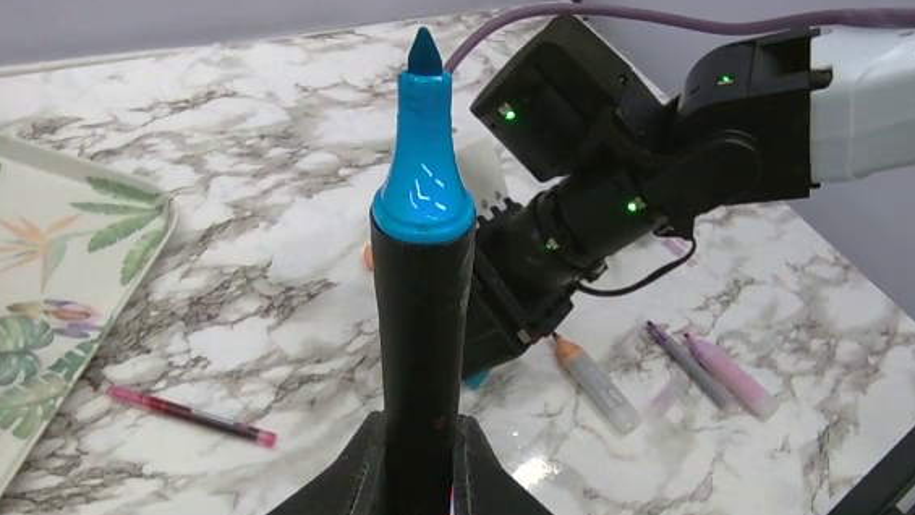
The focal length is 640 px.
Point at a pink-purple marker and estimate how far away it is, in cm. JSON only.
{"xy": [706, 353], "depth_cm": 57.6}
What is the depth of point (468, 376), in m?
0.479
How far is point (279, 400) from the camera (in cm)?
45.5
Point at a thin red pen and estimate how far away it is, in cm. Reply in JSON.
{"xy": [264, 438], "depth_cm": 43.1}
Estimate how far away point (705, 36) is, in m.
0.821
